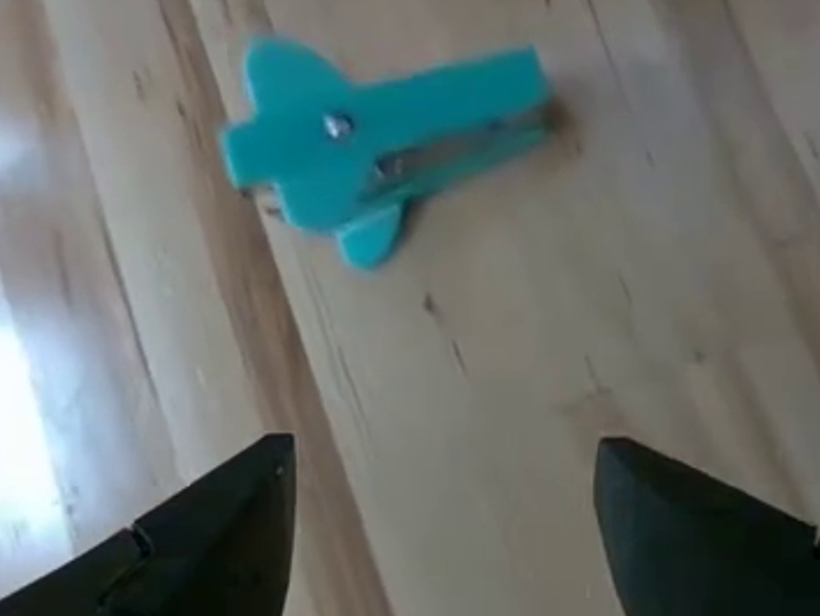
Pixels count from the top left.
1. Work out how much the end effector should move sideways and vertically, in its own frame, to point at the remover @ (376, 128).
1.1 centimetres to the left; 4.8 centimetres up.
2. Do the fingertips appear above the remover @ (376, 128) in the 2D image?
No.
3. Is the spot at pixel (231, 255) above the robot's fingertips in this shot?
Yes.
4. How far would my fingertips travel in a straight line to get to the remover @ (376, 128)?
5.9 centimetres.
